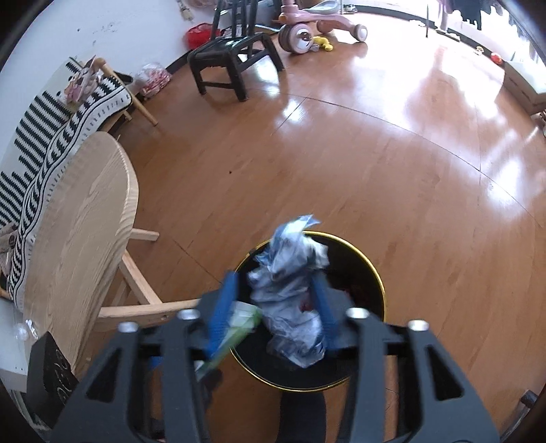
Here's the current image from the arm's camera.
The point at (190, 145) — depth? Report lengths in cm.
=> 87.2 cm, roughly.
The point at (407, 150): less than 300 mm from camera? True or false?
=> False
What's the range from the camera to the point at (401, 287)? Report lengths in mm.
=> It's roughly 461 mm from the lens.
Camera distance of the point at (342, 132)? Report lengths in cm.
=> 68.6 cm from the camera.
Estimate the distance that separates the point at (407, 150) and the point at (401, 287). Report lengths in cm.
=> Around 46.2 cm.
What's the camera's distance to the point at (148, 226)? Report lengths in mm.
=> The depth is 755 mm.
